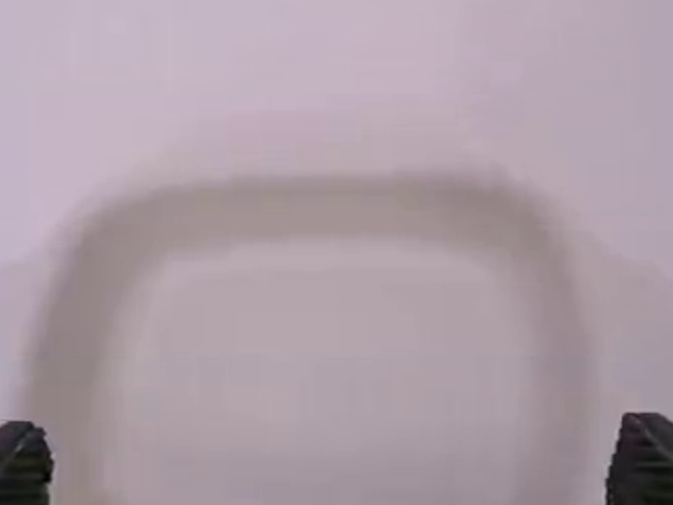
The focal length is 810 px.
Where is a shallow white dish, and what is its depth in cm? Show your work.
Location: (316, 393)
Edges: (25, 396), (602, 388)
Size in pixels = √((602 − 25)² + (396 − 388)²) = 577 px
Real size ≈ 18.5 cm
Depth = focal length × real size ÷ size in pixels = 810 × 18.5 ÷ 577 = 26.0 cm
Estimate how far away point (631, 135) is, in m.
0.330
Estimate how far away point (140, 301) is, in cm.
31.2
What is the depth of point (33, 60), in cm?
39.6
